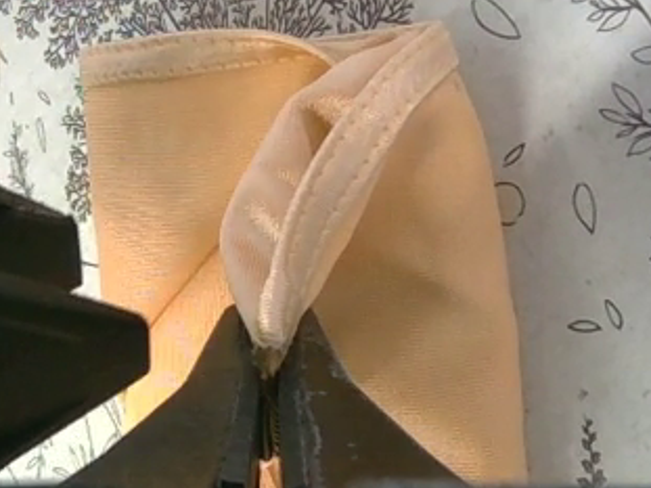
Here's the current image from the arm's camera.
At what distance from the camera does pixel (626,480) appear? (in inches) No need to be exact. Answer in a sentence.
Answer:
In this image, the depth of pixel (626,480) is roughly 6 inches.
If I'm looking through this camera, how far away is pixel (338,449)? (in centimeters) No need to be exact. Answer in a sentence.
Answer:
Pixel (338,449) has a depth from the camera of 9 centimeters.
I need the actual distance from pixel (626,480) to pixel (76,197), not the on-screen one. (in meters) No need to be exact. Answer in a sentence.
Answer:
Pixel (626,480) and pixel (76,197) are 0.14 meters apart.
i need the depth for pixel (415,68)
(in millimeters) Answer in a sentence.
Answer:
Pixel (415,68) has a depth from the camera of 136 millimeters.
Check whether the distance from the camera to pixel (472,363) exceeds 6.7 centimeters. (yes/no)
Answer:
yes
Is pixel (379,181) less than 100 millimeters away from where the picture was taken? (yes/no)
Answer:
no
